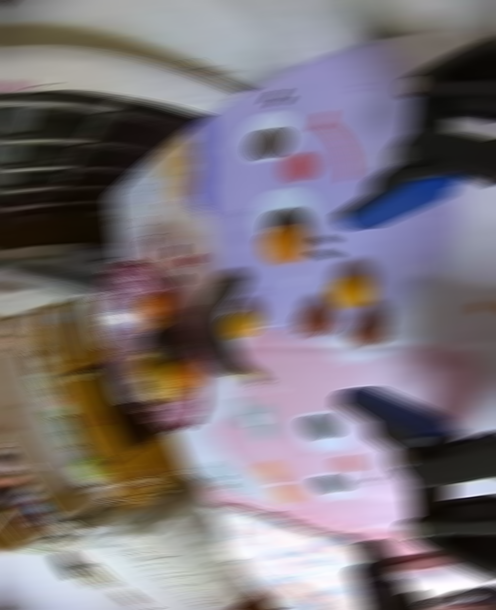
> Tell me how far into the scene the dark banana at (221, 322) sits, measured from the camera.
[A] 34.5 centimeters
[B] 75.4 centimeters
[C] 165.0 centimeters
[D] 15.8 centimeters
A
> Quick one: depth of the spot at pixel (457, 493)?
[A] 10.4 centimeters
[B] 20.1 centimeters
B
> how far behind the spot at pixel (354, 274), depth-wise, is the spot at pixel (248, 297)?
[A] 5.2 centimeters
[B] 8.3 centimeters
B
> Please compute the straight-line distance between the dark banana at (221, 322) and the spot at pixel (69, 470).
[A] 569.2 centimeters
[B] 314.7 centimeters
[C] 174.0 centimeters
C
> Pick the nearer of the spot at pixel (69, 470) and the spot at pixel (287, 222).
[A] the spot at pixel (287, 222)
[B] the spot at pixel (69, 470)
A
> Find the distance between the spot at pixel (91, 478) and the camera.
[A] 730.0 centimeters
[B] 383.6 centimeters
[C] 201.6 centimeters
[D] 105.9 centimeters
D
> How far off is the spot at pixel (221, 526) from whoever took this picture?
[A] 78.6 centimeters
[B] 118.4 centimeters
A
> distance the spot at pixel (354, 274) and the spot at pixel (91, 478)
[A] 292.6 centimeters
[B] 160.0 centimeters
B
